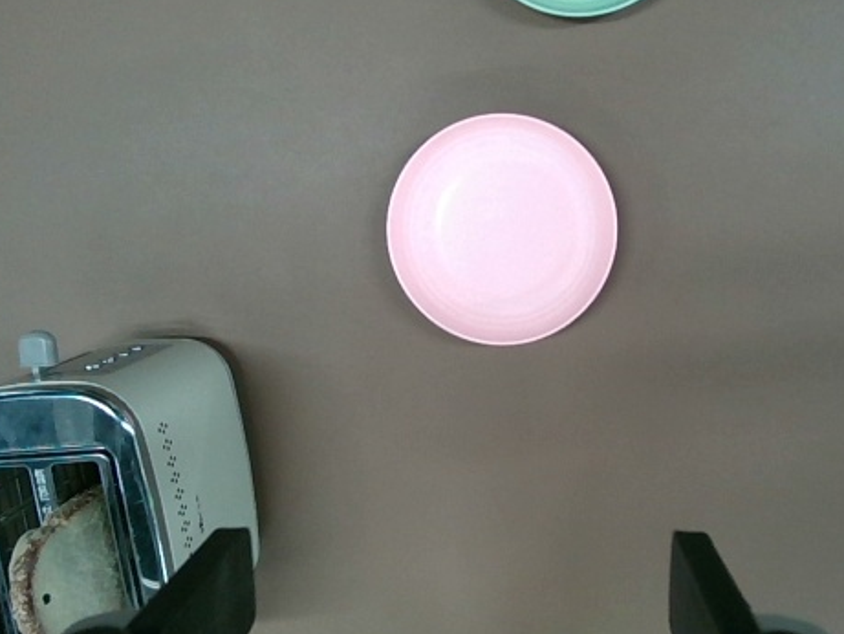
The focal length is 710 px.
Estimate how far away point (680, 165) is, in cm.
62.5
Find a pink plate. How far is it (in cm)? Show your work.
Pixel: (502, 220)
Endpoints: (387, 229), (616, 229)
Size in pixels = 616 - 387 = 229 px
Actual size: about 20.0 cm
Distance from the camera = focal length * actual size / size in pixels = 710 * 20.0 / 229 = 62.0 cm
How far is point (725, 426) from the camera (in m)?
0.662
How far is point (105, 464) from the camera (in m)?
0.498
